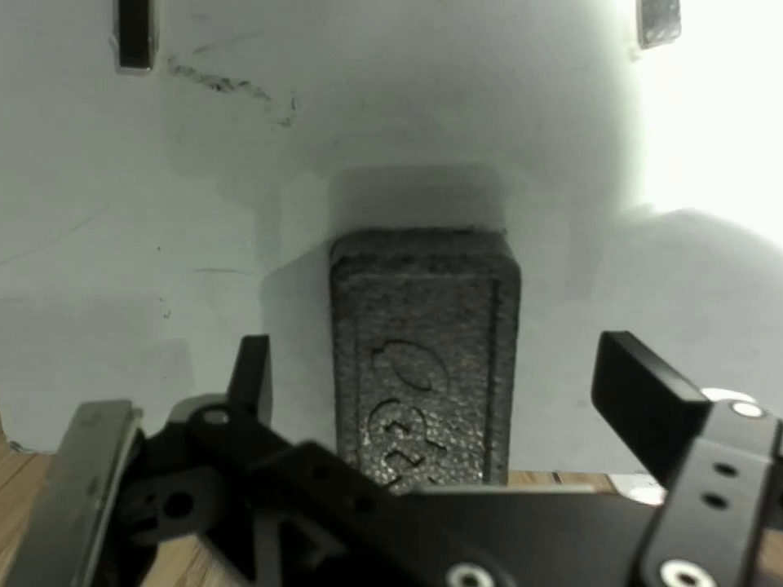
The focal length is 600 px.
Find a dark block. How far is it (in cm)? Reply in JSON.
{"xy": [424, 326], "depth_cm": 16.6}
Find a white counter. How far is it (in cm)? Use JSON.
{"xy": [93, 205], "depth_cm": 19.4}
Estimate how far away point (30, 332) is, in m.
0.21
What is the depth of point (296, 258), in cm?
18.9
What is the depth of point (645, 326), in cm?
17.8
